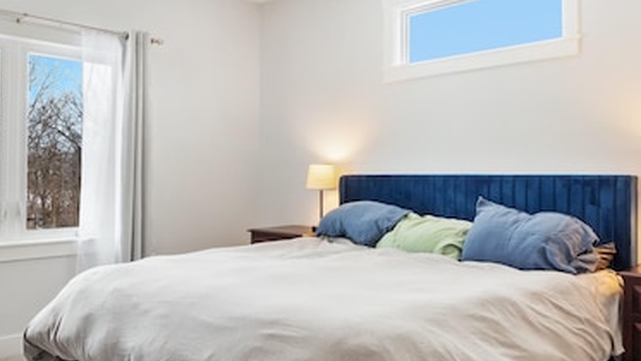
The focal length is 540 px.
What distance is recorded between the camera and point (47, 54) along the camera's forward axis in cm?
375

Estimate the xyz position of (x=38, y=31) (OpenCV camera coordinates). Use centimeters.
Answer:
(-187, -98, 364)

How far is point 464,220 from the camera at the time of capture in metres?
3.33

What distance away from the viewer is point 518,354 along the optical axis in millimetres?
1713

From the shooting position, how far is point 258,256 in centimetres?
281

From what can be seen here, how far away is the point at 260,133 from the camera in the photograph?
5012 mm

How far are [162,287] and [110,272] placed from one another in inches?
16.9

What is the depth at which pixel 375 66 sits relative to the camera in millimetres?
4090

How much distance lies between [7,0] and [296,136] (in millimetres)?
2280

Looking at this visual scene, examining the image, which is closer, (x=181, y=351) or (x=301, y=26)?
(x=181, y=351)

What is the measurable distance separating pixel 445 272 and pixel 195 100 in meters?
2.84

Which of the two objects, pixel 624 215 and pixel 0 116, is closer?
pixel 624 215

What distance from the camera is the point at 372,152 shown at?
4.10 meters

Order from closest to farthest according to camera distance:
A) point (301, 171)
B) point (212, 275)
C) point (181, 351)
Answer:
point (181, 351) < point (212, 275) < point (301, 171)

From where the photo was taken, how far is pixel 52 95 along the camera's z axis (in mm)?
3784

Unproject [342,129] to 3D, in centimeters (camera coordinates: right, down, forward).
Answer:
(18, -40, 432)

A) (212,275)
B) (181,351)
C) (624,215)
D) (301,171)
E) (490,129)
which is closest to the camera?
(181,351)

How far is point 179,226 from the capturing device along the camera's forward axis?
14.4 ft

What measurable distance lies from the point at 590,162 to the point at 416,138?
1165mm

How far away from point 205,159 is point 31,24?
5.21 ft

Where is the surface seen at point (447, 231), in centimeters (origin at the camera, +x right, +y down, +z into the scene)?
(70, 28, 298)

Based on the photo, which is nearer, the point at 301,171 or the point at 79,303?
the point at 79,303

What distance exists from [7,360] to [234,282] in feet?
7.46
